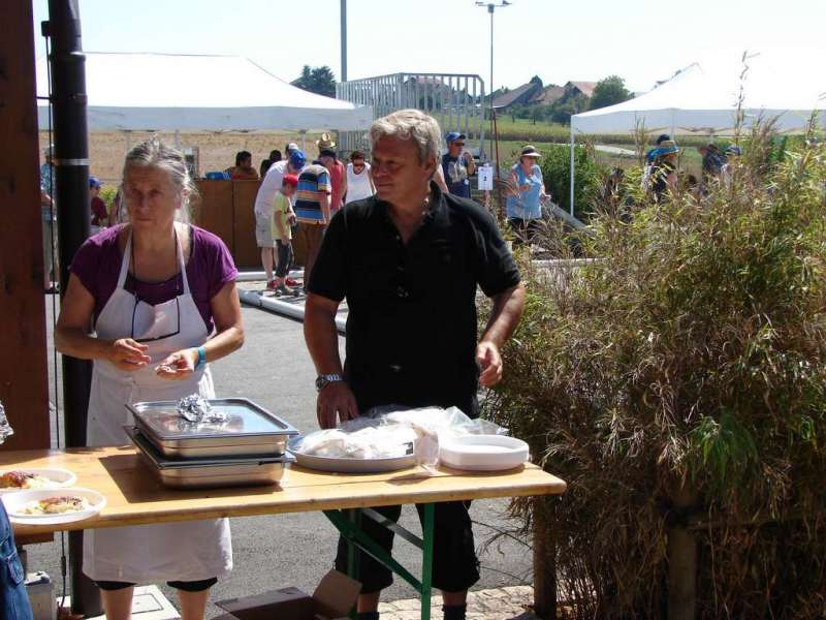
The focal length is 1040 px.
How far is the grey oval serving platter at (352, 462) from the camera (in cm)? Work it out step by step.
Opposite edges: (292, 447), (414, 466)
Real size ~ 31.2 cm
Size in the image = sqrt((414 - 292)**2 + (466 - 447)**2) = 123 px
Distance from the camera = focal length * real size / size in the image = 1040 * 31.2 / 123 = 263.8 cm
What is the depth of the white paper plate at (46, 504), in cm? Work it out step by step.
Opposite edges: (6, 510), (105, 502)
Real size ~ 22.3 cm
Size in the image = sqrt((105 - 6)**2 + (510 - 502)**2) = 99 px
Distance from the camera = focal length * real size / size in the image = 1040 * 22.3 / 99 = 234.3 cm
